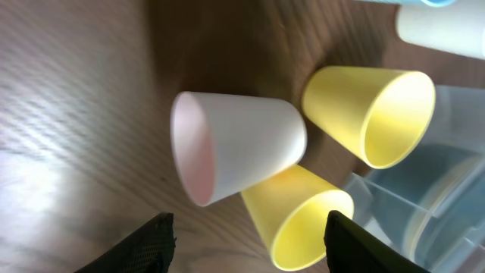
Q1. How far is the yellow cup located at <369, 105> from the fingertips, broken down into sideways, up-down and forward-back in cm?
A1. 8.4 centimetres right / 1.9 centimetres up / 8.5 centimetres forward

